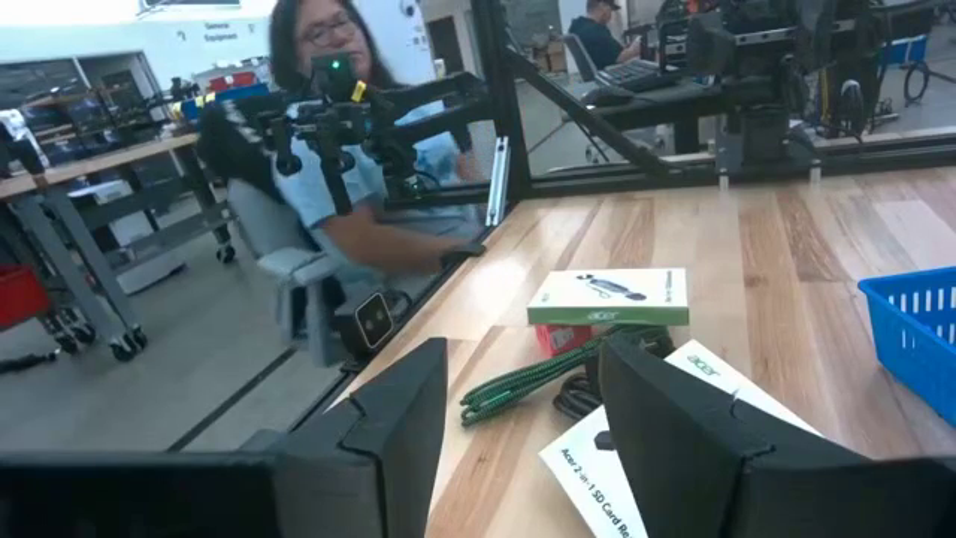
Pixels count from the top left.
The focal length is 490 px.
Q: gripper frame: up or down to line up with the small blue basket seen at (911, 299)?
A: down
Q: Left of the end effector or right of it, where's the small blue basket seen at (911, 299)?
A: right
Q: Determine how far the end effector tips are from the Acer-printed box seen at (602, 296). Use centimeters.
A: about 28.4cm
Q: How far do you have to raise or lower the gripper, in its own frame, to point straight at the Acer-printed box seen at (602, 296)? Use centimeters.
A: 9.5cm down
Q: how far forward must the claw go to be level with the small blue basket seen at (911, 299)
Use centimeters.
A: about 18.9cm
